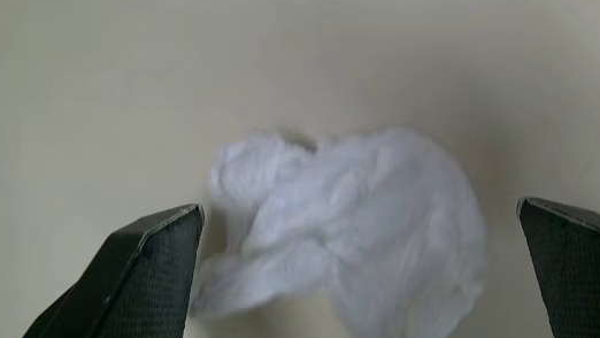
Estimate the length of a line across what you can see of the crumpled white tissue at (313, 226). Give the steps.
Actual size ~ 6.9 cm
Edges: (210, 202), (485, 267)
Size in pixels = sqrt((485 - 210)**2 + (267 - 202)**2) = 283 px
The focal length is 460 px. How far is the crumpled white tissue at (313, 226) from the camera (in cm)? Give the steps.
Distance from the camera = focal length * actual size / size in pixels = 460 * 6.9 / 283 = 11.2 cm
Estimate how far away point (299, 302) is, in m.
0.109
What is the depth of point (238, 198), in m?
0.117
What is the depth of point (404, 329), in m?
0.106
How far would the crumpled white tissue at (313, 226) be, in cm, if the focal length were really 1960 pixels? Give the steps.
Distance from the camera = focal length * actual size / size in pixels = 1960 * 6.9 / 283 = 47.8 cm
